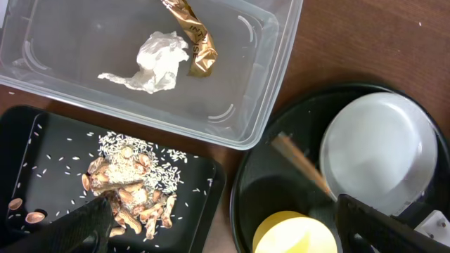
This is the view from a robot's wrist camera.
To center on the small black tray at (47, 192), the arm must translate left.
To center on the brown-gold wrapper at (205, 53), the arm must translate left.
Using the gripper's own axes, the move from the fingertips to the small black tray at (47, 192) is 0.24 metres left, 0.14 metres down and 0.16 metres forward.
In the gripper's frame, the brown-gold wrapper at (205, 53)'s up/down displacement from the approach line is 0.03 metres up.
